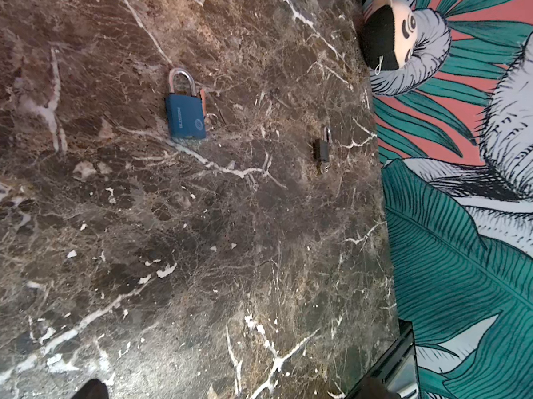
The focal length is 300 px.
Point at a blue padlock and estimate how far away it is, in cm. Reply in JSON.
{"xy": [186, 127], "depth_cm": 27.6}
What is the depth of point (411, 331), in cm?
69.5
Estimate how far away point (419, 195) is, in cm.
66.7
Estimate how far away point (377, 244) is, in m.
0.604
